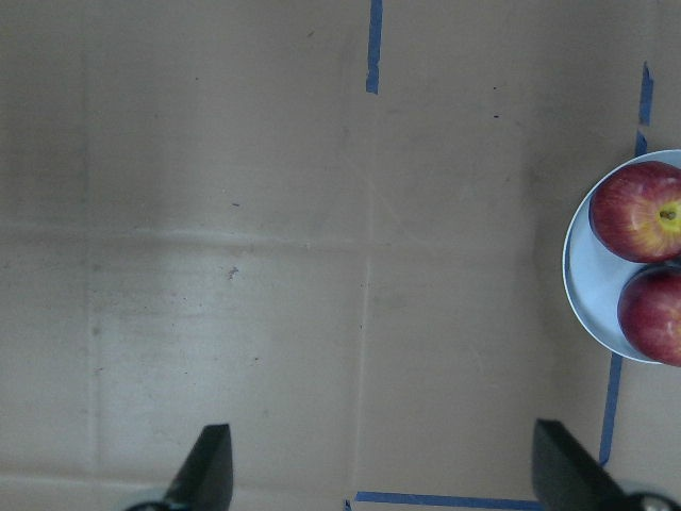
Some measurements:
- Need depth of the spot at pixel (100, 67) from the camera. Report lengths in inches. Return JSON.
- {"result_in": 16.9}
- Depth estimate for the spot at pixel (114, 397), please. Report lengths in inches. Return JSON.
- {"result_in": 18.2}
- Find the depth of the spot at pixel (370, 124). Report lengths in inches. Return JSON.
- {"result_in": 16.9}
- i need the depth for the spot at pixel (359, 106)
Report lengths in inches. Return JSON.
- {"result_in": 16.9}
